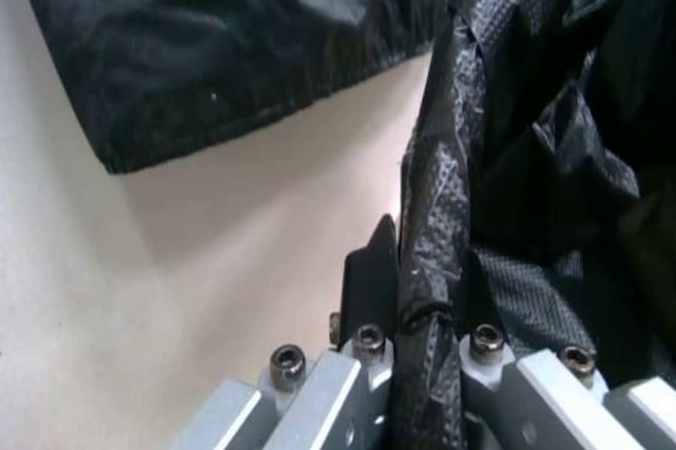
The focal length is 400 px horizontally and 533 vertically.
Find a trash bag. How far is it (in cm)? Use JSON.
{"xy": [187, 41], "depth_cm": 17.4}
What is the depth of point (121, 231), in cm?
26.2
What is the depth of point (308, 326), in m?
0.409
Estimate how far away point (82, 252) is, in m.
0.249
